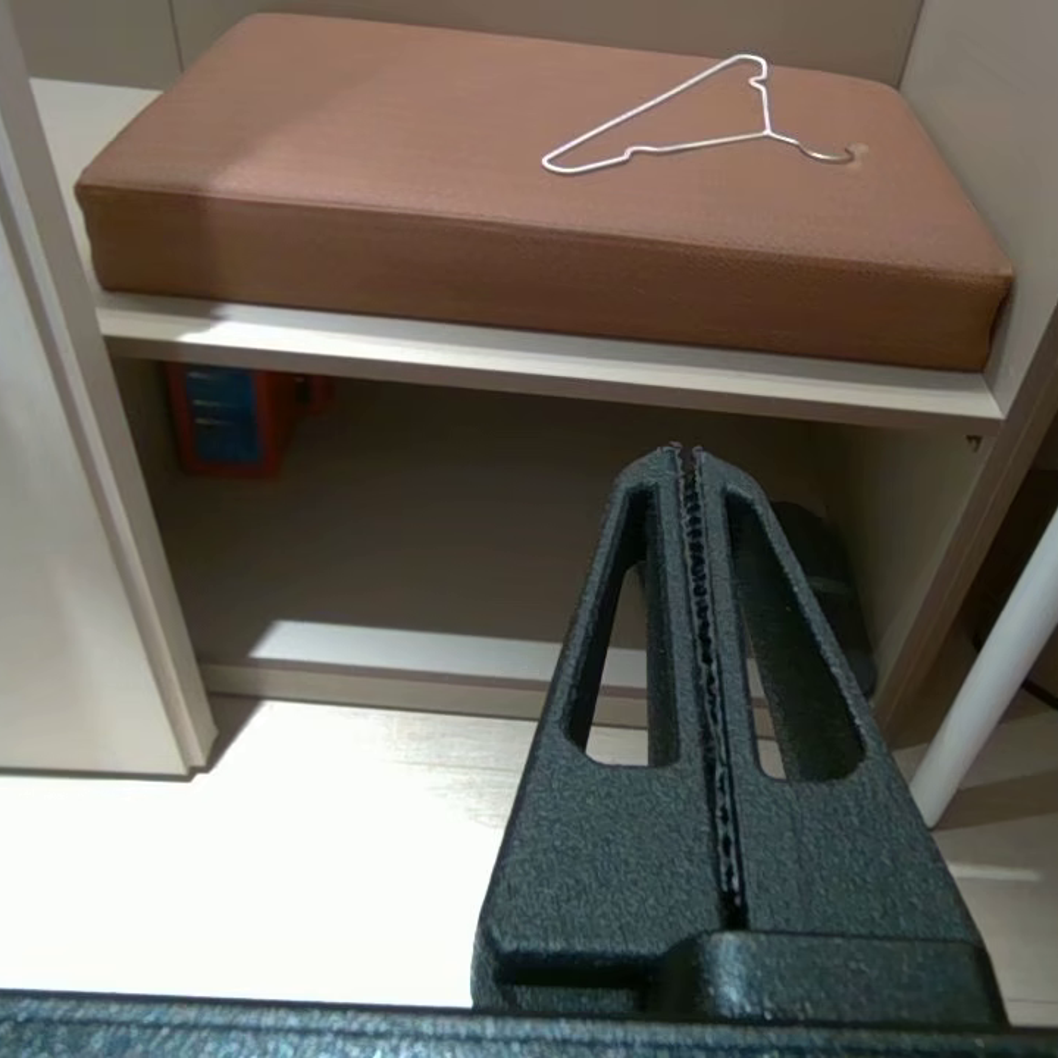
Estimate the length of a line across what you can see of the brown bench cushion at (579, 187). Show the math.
Real size ~ 65.7 cm
Endpoints: (110, 143), (985, 226)
Size in pixels = sqrt((985 - 110)**2 + (226 - 143)**2) = 879 px
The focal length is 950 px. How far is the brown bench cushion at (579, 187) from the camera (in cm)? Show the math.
Distance = focal length * real size / size in pixels = 950 * 65.7 / 879 = 71.0 cm
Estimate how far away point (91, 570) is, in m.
0.702
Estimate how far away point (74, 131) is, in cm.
90.3
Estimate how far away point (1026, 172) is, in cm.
67.5
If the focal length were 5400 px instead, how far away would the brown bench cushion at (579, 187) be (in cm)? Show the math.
Distance = focal length * real size / size in pixels = 5400 * 65.7 / 879 = 403.6 cm
